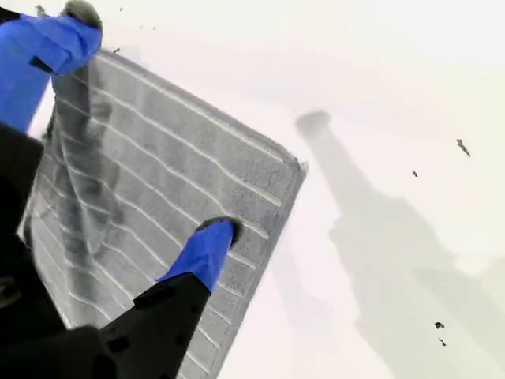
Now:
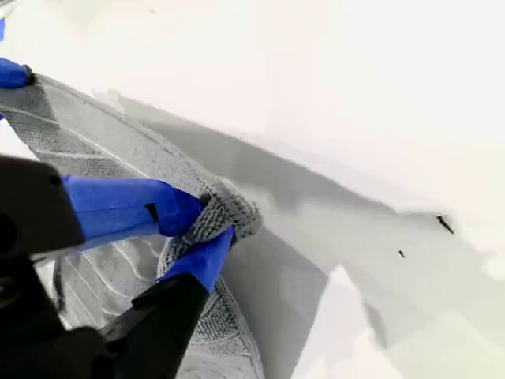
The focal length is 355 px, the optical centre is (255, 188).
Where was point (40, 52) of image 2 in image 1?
out of view
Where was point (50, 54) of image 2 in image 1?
out of view
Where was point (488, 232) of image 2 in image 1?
out of view
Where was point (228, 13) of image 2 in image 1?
out of view
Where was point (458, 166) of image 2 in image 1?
out of view
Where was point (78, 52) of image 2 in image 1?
out of view
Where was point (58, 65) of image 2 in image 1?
out of view
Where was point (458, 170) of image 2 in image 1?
out of view
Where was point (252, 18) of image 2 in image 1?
out of view
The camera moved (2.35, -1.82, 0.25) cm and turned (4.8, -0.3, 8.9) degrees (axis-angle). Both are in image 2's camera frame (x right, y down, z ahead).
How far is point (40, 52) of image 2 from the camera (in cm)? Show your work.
Same point in image 1: out of view, so can't triangulate
Depth by eye ≈ 26.7 cm
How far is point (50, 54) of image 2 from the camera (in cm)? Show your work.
Same point in image 1: out of view, so can't triangulate
Depth by eye ≈ 26.1 cm
